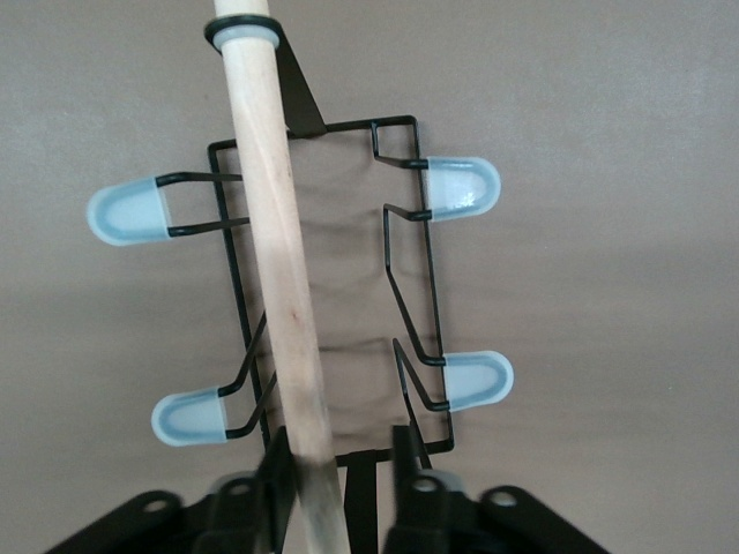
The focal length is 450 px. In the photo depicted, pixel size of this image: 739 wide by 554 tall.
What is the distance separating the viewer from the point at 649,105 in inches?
11.23

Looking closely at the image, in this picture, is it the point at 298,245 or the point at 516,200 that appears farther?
the point at 516,200

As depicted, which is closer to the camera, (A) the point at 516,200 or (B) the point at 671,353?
(A) the point at 516,200

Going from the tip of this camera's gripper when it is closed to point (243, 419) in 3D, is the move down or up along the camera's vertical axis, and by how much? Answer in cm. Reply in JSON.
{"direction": "down", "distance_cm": 3.6}

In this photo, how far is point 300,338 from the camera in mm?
128

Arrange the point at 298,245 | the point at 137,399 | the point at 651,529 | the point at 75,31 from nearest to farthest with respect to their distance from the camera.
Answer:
the point at 298,245 < the point at 75,31 < the point at 137,399 < the point at 651,529

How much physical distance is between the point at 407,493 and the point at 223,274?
0.223m

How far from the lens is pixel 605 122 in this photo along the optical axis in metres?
0.286

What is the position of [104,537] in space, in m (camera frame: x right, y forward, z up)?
(-0.059, 0.097, -0.056)

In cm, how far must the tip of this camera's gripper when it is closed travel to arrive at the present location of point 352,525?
9.8

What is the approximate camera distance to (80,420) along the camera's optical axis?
0.315 metres

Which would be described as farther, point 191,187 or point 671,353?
point 671,353

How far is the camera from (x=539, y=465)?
12.87 inches

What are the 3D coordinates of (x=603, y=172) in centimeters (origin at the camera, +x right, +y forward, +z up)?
(15.1, 29.2, 7.2)

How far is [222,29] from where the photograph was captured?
0.363 ft

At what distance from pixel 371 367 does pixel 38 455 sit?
0.812 ft

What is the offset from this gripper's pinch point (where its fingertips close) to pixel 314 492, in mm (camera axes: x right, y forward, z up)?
(-8, -27, -2)

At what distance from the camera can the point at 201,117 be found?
0.282 m

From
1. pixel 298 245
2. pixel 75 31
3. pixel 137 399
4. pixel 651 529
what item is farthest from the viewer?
pixel 651 529

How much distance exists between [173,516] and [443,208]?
0.117m

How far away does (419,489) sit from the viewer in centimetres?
11.5

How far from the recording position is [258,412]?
1.019ft

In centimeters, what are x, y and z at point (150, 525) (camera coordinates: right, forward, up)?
(-5.1, 10.2, -5.6)

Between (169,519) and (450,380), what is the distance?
95 mm

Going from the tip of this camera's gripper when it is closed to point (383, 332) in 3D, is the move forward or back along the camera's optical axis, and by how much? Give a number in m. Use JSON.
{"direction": "forward", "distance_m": 0.144}

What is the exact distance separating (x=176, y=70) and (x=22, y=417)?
262 mm

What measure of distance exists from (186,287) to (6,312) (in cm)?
12.4
